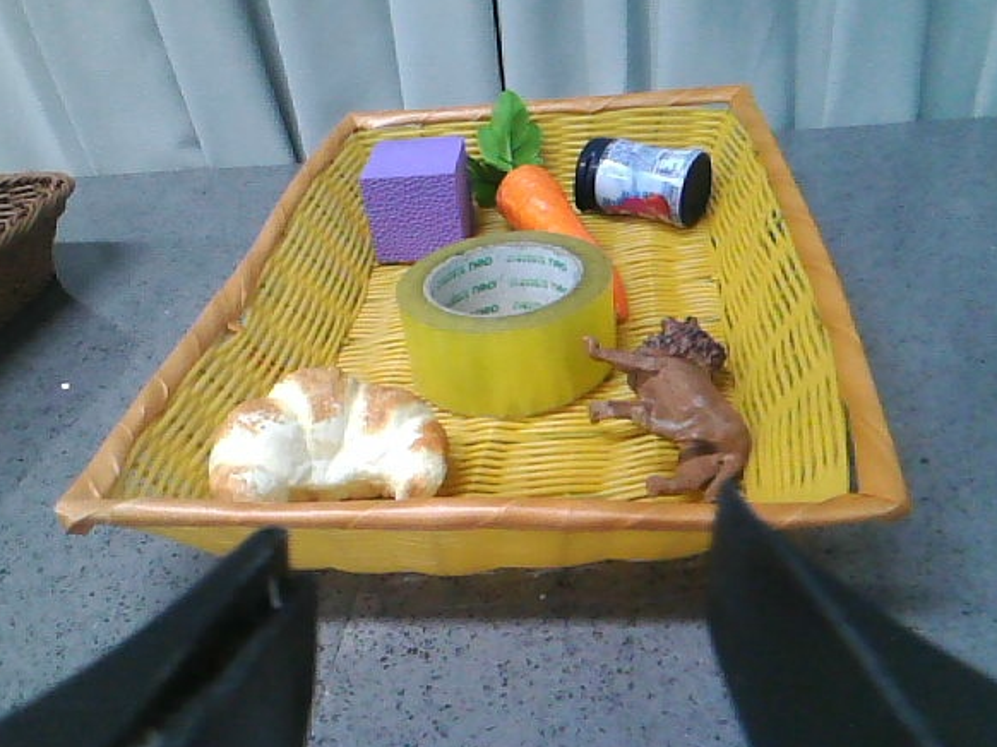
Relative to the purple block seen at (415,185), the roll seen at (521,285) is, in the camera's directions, 6 centimetres right, 6 centimetres down and 4 centimetres back.
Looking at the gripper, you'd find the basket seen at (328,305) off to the left in this shot.
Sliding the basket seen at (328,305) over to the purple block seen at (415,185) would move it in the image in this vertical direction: up.
